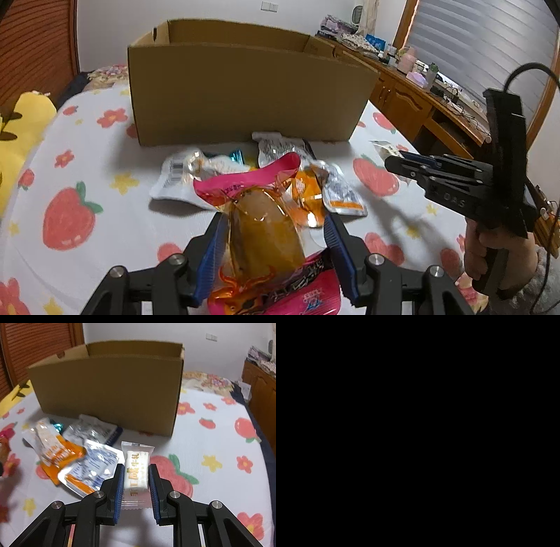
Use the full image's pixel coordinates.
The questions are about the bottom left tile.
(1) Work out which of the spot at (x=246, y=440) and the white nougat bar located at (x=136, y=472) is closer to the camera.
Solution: white nougat bar located at (x=136, y=472)
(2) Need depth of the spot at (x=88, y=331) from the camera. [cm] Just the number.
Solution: 167.0
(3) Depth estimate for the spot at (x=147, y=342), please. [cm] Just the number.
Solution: 31.3
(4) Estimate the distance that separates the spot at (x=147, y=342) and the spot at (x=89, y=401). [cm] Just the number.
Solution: 24.1
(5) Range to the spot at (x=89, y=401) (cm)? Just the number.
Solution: 21.4
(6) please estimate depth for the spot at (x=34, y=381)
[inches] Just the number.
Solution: 8.5
